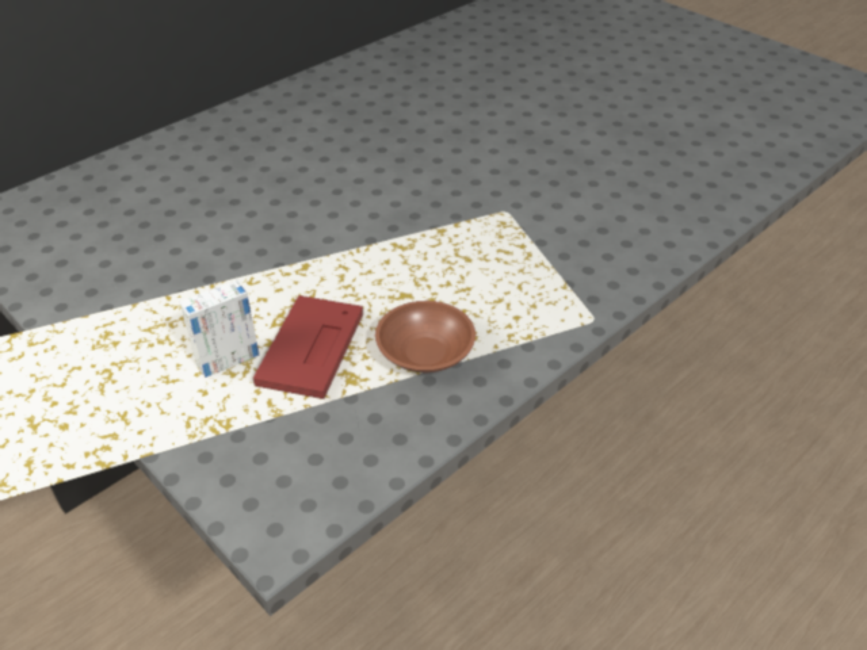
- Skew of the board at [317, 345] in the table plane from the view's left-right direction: 76°
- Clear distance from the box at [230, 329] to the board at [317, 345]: 12 mm
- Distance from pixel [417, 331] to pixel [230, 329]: 202 mm
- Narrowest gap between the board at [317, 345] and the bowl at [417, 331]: 34 mm
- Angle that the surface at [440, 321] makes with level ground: 40°
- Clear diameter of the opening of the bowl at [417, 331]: 98 mm
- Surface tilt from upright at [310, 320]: 90°
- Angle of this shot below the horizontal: 43°
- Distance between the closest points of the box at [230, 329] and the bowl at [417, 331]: 126 mm
